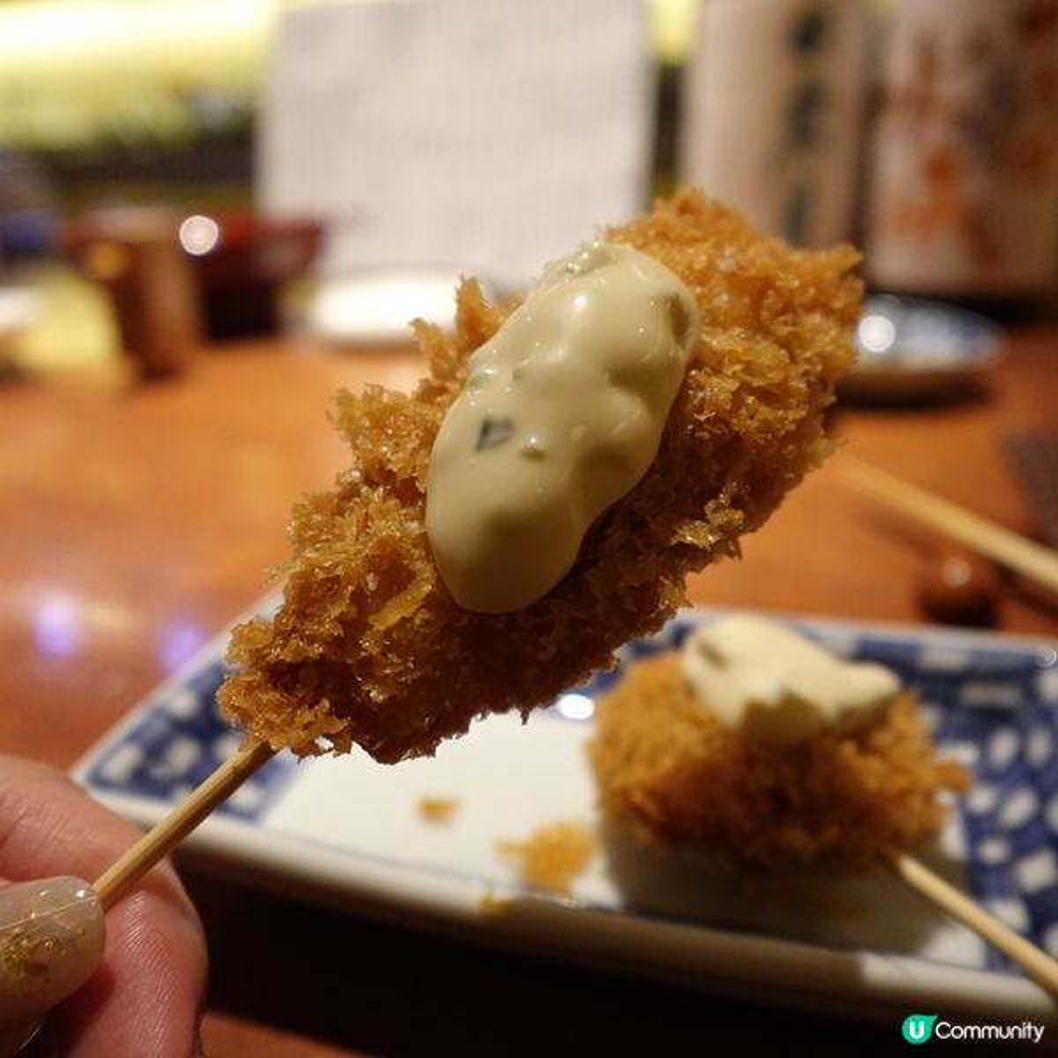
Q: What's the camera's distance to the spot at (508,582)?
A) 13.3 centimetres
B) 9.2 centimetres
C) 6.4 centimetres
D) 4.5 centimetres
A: A) 13.3 centimetres
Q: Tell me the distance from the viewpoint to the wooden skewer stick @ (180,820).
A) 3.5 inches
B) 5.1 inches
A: B) 5.1 inches
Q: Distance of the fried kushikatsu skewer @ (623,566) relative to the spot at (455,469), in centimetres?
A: 1.9 centimetres
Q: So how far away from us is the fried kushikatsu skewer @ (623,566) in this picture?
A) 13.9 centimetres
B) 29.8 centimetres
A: A) 13.9 centimetres
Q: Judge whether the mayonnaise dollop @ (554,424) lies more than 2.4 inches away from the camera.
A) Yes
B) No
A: A) Yes
